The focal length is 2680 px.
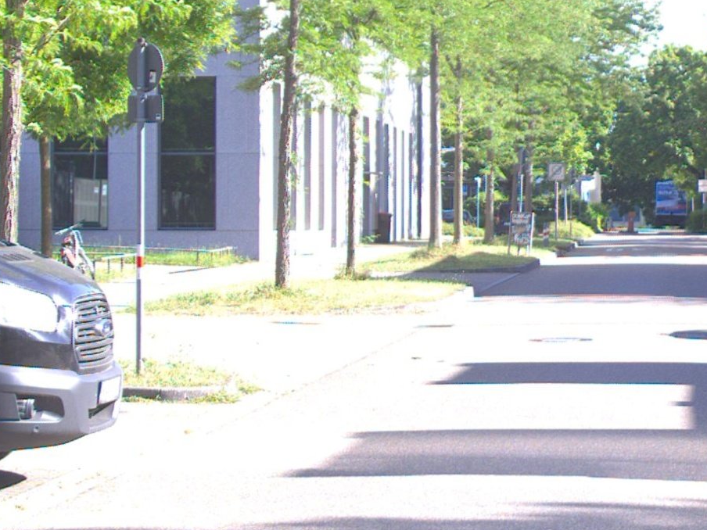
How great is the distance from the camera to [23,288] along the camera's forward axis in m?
14.6

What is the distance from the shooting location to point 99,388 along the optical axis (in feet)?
47.7

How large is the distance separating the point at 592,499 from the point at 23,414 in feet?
10.0

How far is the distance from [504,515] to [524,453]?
3.21 m

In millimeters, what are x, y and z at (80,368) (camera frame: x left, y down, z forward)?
(1466, 556, 14531)

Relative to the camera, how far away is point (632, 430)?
17.9 meters

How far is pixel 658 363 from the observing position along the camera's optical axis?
2548 cm

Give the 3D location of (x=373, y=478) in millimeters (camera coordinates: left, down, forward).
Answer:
(-111, 1190, 15057)

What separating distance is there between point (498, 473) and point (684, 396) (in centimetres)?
634

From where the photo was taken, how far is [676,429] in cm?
1812

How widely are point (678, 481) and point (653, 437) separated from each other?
2.81m

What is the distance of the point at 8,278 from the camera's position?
14.4 m

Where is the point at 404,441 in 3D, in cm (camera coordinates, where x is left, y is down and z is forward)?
(-33, 114, 1745)

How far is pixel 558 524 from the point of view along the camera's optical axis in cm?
1290

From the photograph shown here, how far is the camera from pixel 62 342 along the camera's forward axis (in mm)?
14844

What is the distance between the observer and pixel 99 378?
47.7 ft

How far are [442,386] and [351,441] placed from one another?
5.21 metres

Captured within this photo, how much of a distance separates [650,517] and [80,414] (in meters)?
3.25
